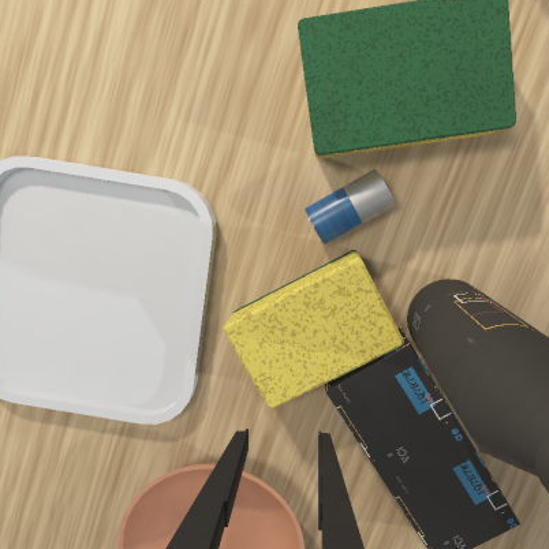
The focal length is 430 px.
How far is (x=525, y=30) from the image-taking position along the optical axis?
239 mm

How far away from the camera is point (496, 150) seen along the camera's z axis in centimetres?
25.5

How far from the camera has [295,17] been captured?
0.826ft

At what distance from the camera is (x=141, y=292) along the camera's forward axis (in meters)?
0.298

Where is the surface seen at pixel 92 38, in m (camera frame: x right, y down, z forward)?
(-0.114, -0.149, 0.268)

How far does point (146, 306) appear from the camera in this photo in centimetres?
29.9

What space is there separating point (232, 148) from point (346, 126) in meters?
0.081

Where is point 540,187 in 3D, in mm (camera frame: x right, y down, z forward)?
(170, -55, 257)

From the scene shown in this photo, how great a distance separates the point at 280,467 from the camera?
1.044 ft

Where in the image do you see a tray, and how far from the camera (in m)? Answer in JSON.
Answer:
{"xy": [89, 288], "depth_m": 0.301}

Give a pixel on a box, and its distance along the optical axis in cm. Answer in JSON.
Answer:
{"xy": [422, 452], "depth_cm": 27.0}

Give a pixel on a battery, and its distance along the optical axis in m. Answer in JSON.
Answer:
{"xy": [350, 206], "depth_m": 0.248}

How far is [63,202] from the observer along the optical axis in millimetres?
290

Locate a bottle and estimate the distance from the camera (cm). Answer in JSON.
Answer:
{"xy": [531, 406], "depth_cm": 14.8}

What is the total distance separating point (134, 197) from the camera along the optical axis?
28.4cm

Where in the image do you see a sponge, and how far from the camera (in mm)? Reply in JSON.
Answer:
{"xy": [313, 329], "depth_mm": 260}
